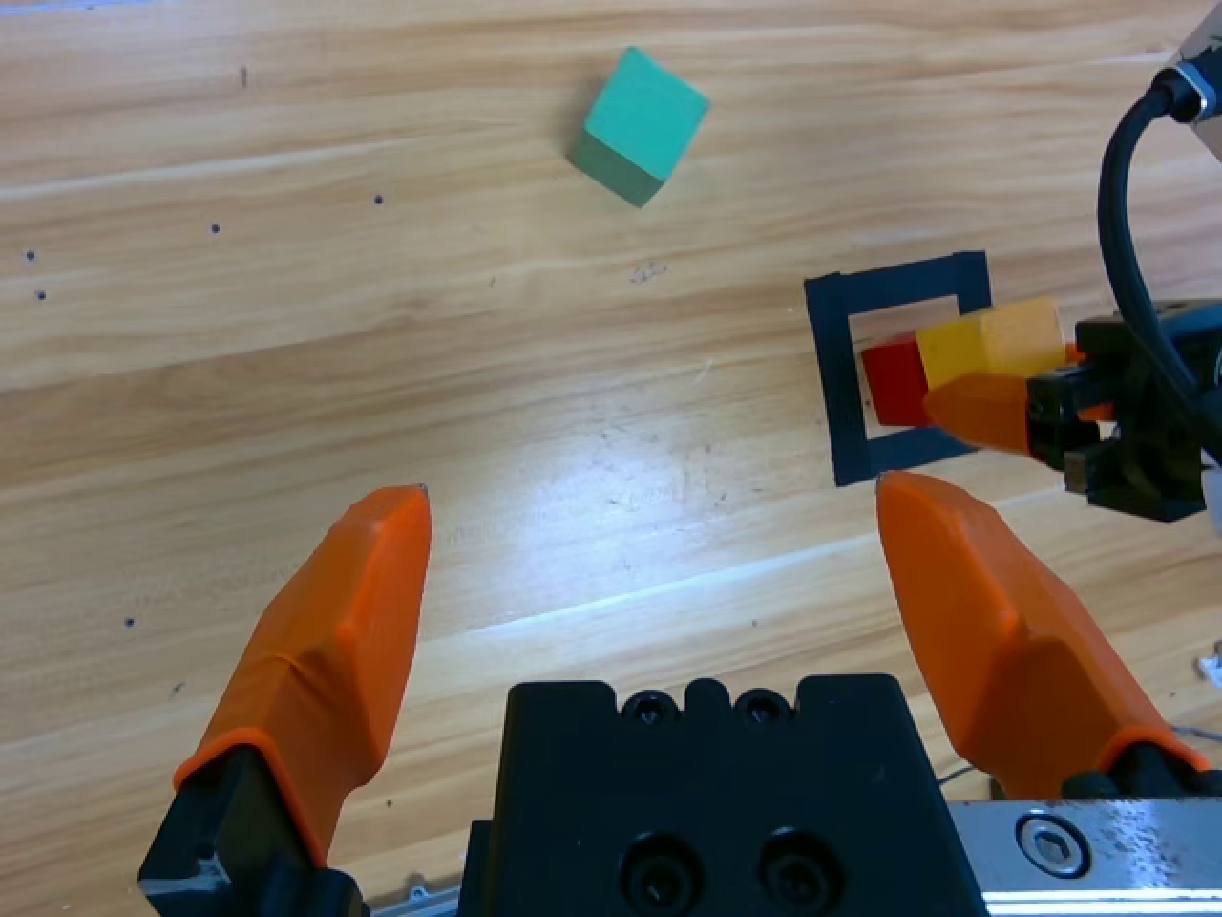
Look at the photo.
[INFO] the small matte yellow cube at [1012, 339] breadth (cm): 2.6
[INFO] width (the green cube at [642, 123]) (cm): 3.9
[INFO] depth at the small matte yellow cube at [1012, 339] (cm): 29.8
